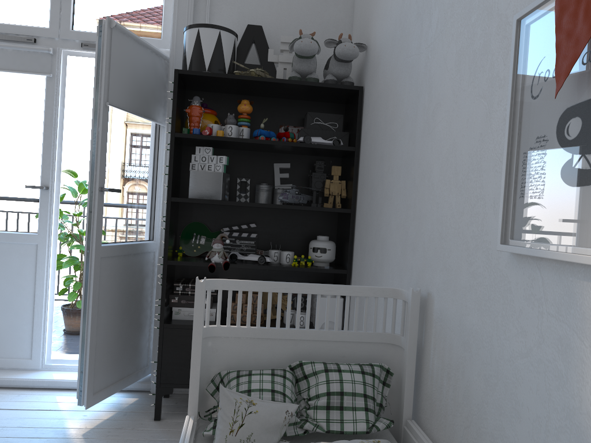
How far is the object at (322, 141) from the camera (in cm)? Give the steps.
Endpoints: (297, 139), (343, 142)
Physical span: about 22.8 cm
Span in pixels = sqrt((343 - 297)^2 + (142 - 139)^2) = 46 px
Focal length: about 510 px
Distance = focal length * physical span / span in pixels = 510 * 22.8 / 46 = 252.8 cm
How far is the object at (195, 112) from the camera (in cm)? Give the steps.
Endpoints: (191, 99), (199, 134)
Physical span: about 17.6 cm
Span in pixels = sqrt((199 - 191)^2 + (134 - 99)^2) = 36 px
Distance = focal length * physical span / span in pixels = 510 * 17.6 / 36 = 249.3 cm
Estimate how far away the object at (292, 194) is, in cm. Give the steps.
Endpoints: (256, 193), (322, 197)
Physical span: about 34.1 cm
Span in pixels = sqrt((322 - 256)^2 + (197 - 193)^2) = 66 px
Distance = focal length * physical span / span in pixels = 510 * 34.1 / 66 = 263.5 cm
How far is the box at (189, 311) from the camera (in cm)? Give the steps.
Endpoints: (172, 312), (216, 312)
Physical span: about 22.6 cm
Span in pixels = 216 - 172 = 44 px
Distance = focal length * physical span / span in pixels = 510 * 22.6 / 44 = 262.0 cm
